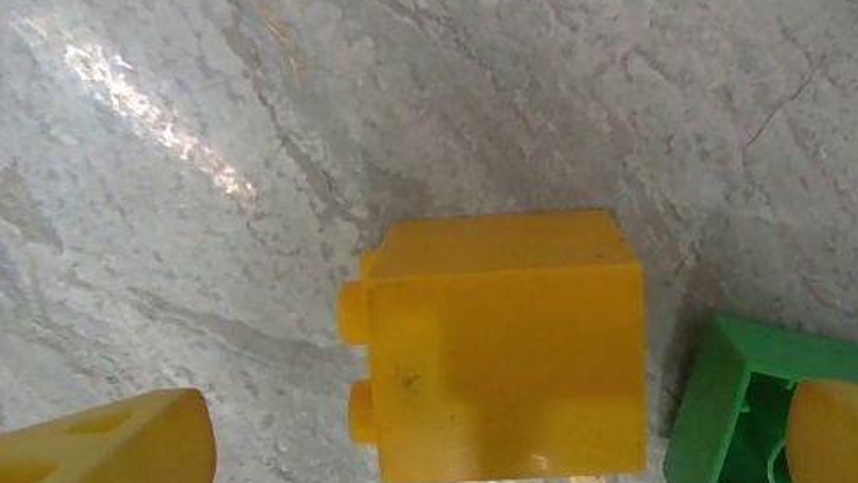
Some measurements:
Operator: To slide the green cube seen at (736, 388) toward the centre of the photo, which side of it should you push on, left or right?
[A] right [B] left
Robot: [A]
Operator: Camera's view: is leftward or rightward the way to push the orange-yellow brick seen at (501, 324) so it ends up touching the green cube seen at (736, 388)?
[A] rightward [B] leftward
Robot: [A]
